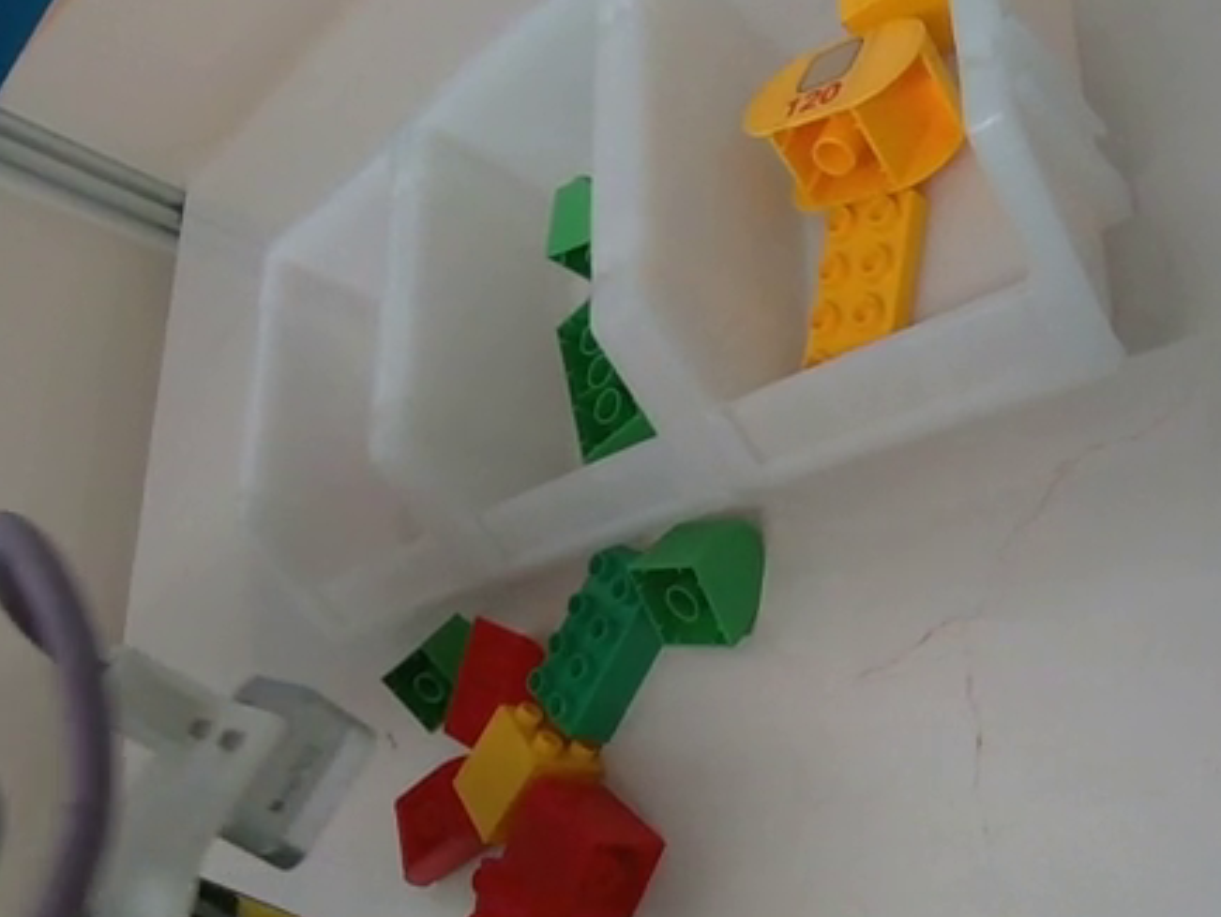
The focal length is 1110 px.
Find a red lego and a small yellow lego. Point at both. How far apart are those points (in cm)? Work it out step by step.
Red lego: pixel (502, 656), depth ≈ 41.4 cm
Small yellow lego: pixel (521, 749), depth ≈ 38.2 cm
Offset in the image plane ≈ 3.3 cm
Depth offset = 41.4 − 38.2 = 3.2 cm
Straight-line distance = √(offset in the image plane² + depth offset²) = √(3.3² + 3.2²) = 4.6 cm
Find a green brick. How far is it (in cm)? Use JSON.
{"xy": [420, 679], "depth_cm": 44.8}
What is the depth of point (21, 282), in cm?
83.2
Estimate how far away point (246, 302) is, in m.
0.73
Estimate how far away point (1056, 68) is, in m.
0.25
